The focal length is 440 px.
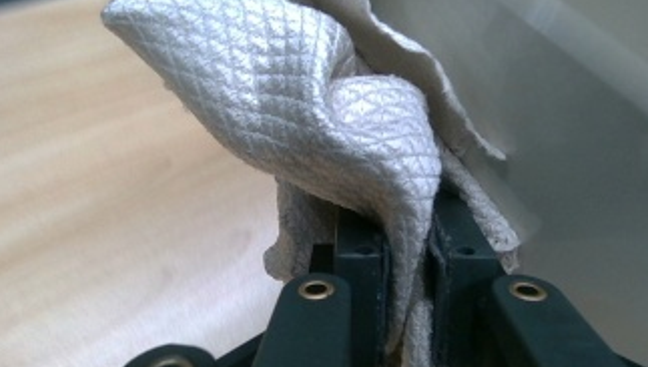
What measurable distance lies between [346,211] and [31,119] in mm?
248

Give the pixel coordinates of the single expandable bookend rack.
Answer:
[620,127]

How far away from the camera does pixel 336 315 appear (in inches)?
2.53

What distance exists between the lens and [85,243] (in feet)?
0.728

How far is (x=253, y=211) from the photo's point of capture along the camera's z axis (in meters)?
0.234

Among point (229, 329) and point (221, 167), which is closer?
point (229, 329)

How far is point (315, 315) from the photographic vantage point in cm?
6.4

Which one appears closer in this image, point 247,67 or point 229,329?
point 247,67

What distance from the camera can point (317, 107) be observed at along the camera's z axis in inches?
2.98

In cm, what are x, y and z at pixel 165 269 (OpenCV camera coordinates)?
(-7.7, 4.2, 21.6)

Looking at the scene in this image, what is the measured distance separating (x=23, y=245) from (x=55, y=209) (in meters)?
0.022

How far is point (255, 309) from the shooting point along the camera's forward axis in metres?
0.206

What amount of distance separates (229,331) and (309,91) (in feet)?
0.510

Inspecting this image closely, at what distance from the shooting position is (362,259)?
76mm

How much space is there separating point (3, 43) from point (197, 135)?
152 millimetres

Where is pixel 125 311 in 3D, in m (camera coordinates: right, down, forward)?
(-0.091, 0.059, 0.204)

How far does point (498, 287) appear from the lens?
0.068 metres

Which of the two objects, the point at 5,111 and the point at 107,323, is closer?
the point at 107,323
